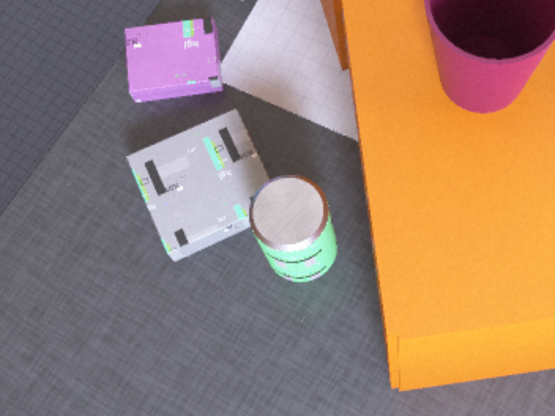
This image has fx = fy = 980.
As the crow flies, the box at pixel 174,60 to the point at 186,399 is 322 mm.
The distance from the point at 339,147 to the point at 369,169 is 311 mm.
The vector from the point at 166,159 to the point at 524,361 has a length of 378 mm.
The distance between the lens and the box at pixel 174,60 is 972 mm.
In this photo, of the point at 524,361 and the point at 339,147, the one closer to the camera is the point at 524,361.
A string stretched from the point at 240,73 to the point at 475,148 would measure 397 mm.
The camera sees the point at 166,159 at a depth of 937 mm.
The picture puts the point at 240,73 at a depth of 990 mm.
